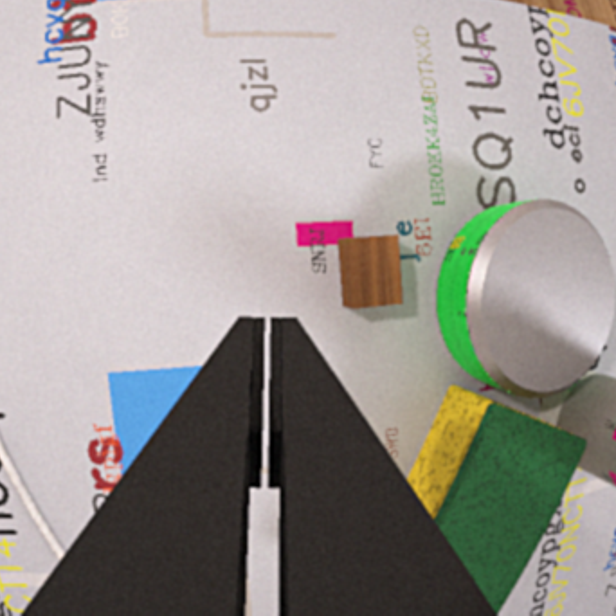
Right or left: which way to slide the gripper toward the block at 370,271?
Right.
What direction, left or right, puts the gripper in line with the can?
Right.
Which way must you shift to be aligned with the sponge at 494,485: left or right?
Right.
Is pixel 0,117 at a distance of less than 340 mm from the tips of the gripper fingers? Reply YES or NO.
YES.
